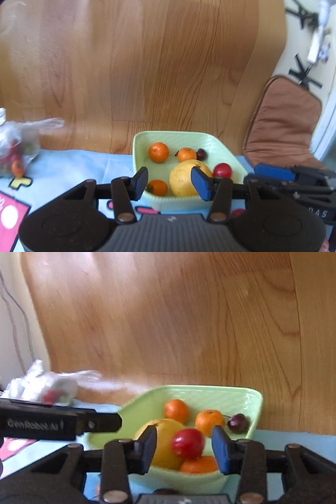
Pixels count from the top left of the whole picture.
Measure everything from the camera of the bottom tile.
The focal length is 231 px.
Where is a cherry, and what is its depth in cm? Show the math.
Location: (237, 422)
Endpoints: (231, 431), (246, 417)
Apparent size = sqrt((246 - 231)**2 + (431 - 417)**2) = 21 px
Physical size ~ 2.5 cm
Depth = focal length * physical size / apparent size = 231 * 2.5 / 21 = 27.5 cm
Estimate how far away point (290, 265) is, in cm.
20.8
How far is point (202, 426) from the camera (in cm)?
26.9
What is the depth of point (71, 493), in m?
0.055
